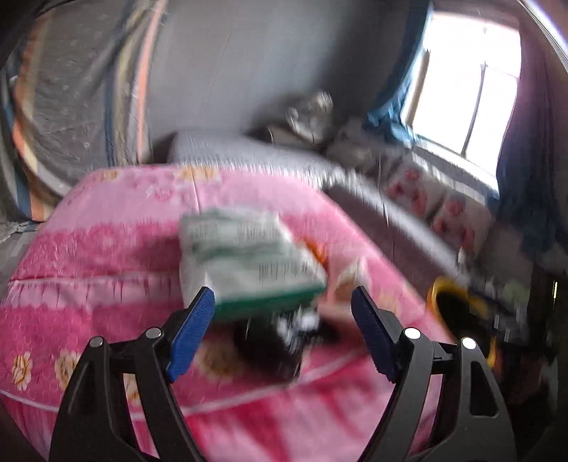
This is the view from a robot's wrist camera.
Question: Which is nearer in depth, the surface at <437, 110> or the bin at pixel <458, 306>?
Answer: The bin at pixel <458, 306>

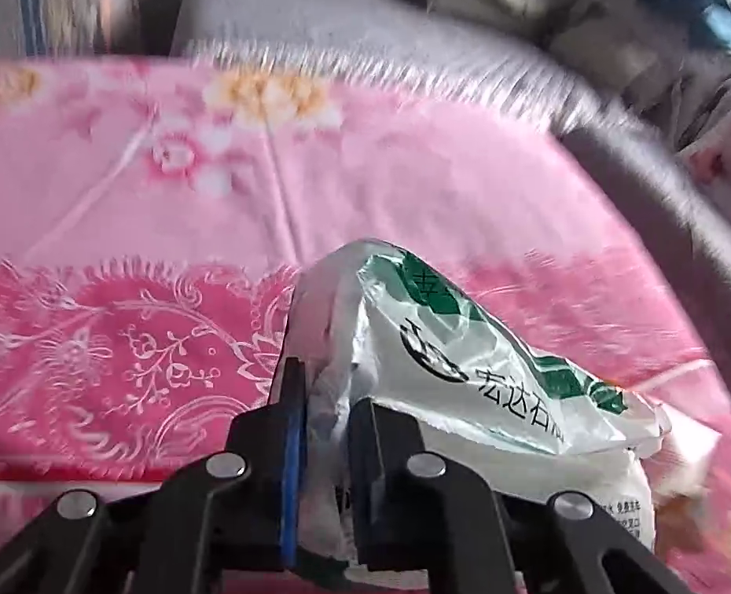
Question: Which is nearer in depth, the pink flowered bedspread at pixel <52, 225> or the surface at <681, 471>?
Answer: The surface at <681, 471>

